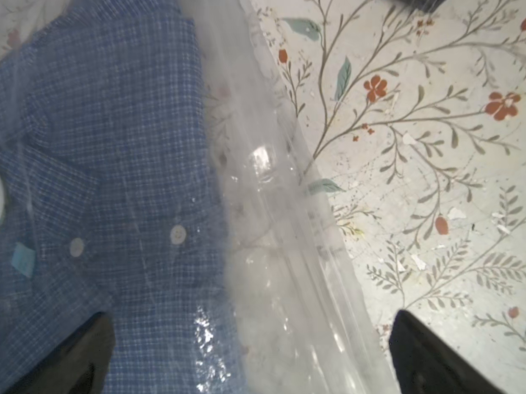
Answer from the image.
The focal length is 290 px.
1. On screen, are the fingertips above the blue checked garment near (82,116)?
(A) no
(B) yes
A
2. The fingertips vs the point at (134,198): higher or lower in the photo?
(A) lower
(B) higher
A
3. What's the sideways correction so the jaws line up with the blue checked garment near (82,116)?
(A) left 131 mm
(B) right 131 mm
A
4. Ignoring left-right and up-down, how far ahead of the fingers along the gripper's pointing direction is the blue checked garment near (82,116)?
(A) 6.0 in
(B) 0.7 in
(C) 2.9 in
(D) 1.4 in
A
